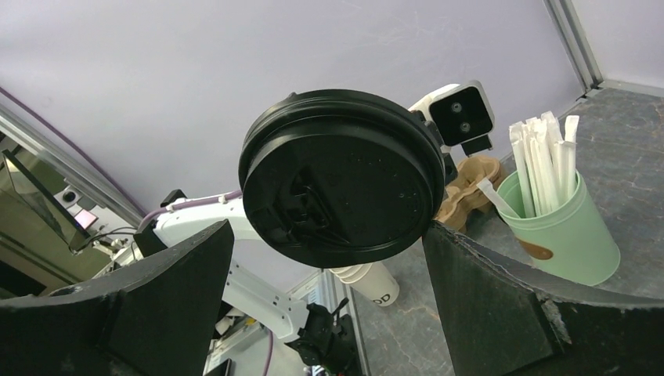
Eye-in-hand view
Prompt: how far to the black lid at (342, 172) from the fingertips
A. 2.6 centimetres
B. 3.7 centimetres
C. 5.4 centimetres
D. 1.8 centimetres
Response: B

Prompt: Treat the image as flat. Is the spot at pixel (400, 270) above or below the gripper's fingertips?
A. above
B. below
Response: B

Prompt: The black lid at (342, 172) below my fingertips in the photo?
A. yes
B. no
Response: B

